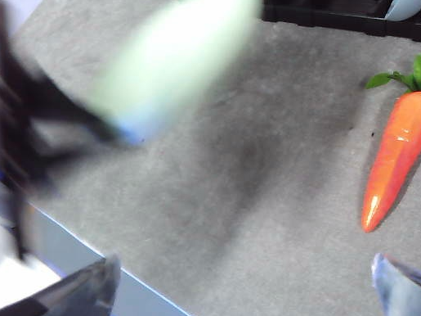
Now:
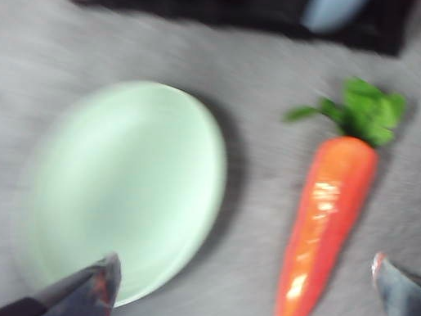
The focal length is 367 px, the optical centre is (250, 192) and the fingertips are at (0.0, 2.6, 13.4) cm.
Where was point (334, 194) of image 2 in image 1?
[407, 129]
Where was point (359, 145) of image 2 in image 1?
out of view
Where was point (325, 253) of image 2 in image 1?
[399, 171]
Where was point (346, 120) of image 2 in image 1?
[414, 82]
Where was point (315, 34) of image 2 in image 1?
[388, 30]
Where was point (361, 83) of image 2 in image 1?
out of view
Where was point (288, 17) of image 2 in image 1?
[367, 15]
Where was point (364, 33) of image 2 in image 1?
out of view
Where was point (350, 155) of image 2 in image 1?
[418, 103]
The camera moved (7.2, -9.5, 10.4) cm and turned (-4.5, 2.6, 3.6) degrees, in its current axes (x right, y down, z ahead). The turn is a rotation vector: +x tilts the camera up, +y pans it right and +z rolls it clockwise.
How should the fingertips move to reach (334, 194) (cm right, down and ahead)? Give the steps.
Same point in image 1: (407, 129)
Lens distortion: small
Corrected for the turn = (407, 129) rotated by (4.5, -2.6, -3.6) degrees = (385, 91)
Disparity in y = 91 − 194 = -103 px
Pixels from centre = 91 − 192 = -101 px
Depth = (focal length × move down − pixels from centre × move ahead) / disparity = (367 × (-9.5) − (-101) × 10.4) / (-103) = (-3486.5 − (-1050.4)) / (-103) = -2436.1 / (-103) = 23.7 cm
Right of the camera = (x − centre x) × depth / focal length = (334 − 250) × 23.7 / 367 = 5.4 cm
Down from the camera = (y − centre y) × depth / focal length = (194 − 192) × 23.7 / 367 = 0.1 cm
From the fingertips = (right, down, depth) − fingertips = (5.4, 0.1, 23.7) − (0.0, 2.6, 13.4) = (5.4, -2.5, 10.3) cm
If I closed now, would that point be between the fingertips? no
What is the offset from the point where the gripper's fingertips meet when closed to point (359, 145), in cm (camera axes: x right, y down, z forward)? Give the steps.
Same point in image 1: out of view, so can't triangulate
Depth by eye ≈ 23.7 cm
Right of the camera = (x − centre x) × depth / focal length = (359 − 250) × 23.7 / 367 = 7.0 cm
Down from the camera = (y − centre y) × depth / focal length = (145 − 192) × 23.7 / 367 = -3.0 cm
From the fingertips = (right, down, depth) − fingertips = (7.0, -3.0, 23.7) − (0.0, 2.6, 13.4) = (7.0, -5.6, 10.3) cm
If I closed now, would that point be between the fingertips? no
